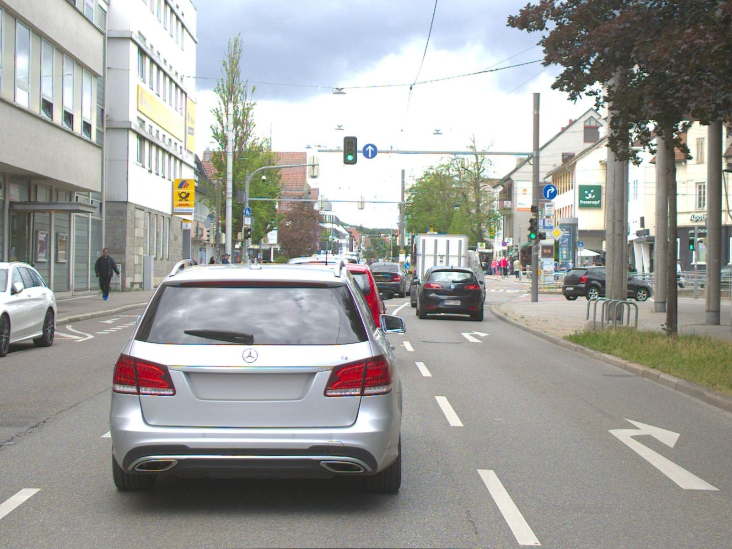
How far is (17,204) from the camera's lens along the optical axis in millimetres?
44030

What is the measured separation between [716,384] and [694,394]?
46 cm

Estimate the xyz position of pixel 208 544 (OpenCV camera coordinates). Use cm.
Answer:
(-84, 144, 842)

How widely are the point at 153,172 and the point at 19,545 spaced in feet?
186

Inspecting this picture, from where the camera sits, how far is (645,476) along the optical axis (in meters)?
11.5

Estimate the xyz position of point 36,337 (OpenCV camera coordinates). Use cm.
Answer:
(-534, 102, 2538)

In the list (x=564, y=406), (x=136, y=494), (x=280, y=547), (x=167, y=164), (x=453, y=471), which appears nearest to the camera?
(x=280, y=547)

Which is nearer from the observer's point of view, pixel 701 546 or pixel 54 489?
pixel 701 546

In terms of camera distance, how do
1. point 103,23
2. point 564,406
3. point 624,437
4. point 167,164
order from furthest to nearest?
point 167,164 > point 103,23 > point 564,406 > point 624,437

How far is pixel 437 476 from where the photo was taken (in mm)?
11150

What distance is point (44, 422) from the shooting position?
47.1 ft

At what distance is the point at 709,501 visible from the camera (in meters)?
10.4

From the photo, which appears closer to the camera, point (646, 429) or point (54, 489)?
point (54, 489)

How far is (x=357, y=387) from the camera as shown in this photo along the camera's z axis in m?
9.02

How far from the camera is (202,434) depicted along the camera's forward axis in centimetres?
895

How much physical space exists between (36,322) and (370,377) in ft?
55.9

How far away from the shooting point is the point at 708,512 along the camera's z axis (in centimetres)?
988

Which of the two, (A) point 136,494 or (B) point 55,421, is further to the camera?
(B) point 55,421

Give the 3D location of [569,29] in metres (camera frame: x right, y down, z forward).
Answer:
(3.82, -4.57, 29.43)

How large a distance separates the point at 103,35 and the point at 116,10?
9070 mm

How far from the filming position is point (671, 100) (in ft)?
82.6

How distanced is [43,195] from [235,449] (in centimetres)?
3969

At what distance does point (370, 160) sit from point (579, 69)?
97.0 ft
